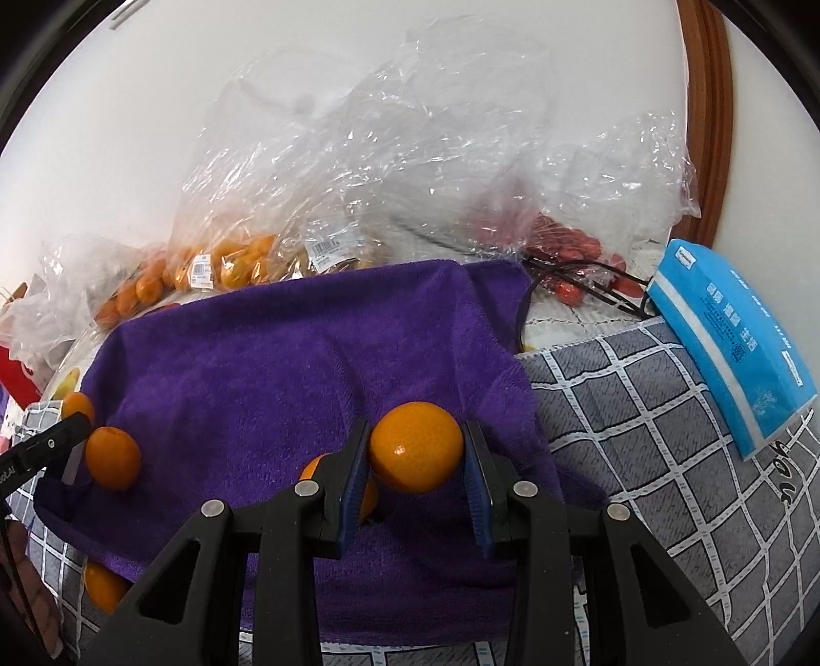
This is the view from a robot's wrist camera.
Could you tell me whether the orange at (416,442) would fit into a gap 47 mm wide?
yes
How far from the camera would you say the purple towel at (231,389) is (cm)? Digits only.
18.5
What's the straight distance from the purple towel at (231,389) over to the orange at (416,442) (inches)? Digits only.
5.9
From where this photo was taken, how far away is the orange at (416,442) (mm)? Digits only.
98
